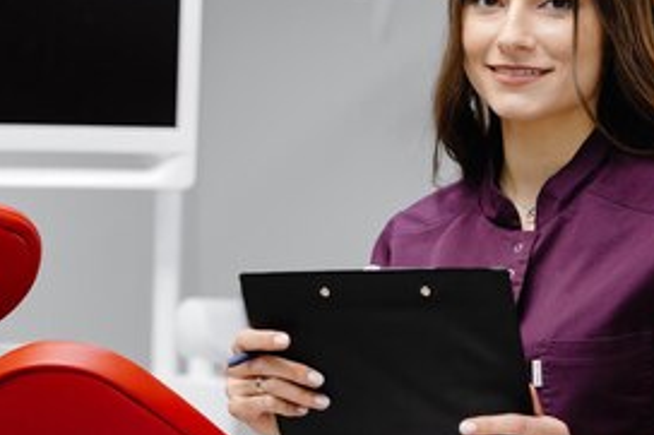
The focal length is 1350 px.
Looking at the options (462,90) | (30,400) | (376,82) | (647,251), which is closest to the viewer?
(30,400)

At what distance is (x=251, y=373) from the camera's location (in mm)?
1205

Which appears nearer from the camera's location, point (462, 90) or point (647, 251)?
point (647, 251)

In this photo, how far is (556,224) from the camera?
4.59 ft

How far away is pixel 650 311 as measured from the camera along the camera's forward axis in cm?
129

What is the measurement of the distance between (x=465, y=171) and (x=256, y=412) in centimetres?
44

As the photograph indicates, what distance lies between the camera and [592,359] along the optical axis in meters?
1.30

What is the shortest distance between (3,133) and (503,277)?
60.2 inches

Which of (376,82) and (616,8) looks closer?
(616,8)

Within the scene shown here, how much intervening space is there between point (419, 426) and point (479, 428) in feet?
0.23

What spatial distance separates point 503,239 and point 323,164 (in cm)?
246

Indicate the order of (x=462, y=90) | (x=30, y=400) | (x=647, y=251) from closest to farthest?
1. (x=30, y=400)
2. (x=647, y=251)
3. (x=462, y=90)

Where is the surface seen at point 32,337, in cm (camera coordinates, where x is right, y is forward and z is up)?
(-70, 323, -29)

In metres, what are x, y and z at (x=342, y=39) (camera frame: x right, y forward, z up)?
(0.04, 3.89, 0.51)

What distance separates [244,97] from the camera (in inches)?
158

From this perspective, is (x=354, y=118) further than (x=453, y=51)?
Yes

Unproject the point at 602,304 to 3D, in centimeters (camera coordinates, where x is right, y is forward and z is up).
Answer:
(27, 130, -8)

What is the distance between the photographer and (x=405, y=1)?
379cm

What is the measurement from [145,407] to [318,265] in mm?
2813

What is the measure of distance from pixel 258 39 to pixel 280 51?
0.08m

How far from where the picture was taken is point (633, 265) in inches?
51.2

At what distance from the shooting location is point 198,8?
2.43m

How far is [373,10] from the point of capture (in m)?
3.83
